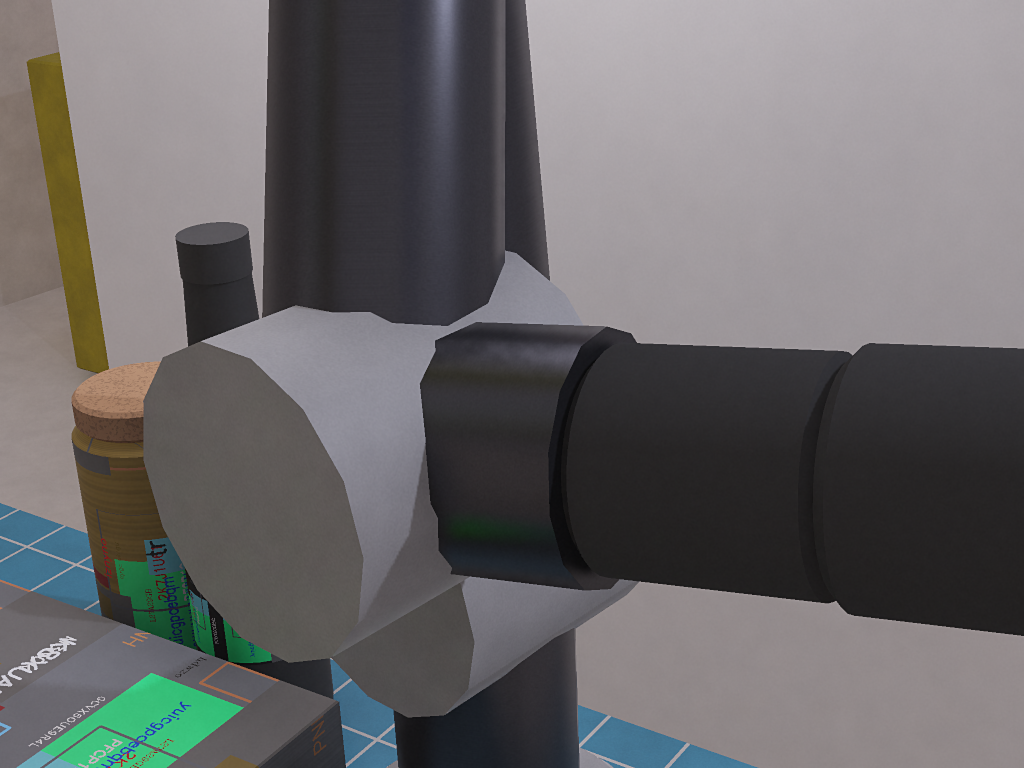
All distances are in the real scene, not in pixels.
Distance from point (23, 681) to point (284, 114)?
Best guess: 34.2 cm.
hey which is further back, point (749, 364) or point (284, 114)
That's point (284, 114).
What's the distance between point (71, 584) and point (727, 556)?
Just about 56.8 cm.
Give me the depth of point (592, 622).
Point (592, 622) sits about 100.2 cm away.
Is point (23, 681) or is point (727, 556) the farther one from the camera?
Probably point (23, 681).
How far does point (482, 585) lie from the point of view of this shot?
That's 49.9 cm.
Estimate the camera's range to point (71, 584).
Maybe 85.1 cm.
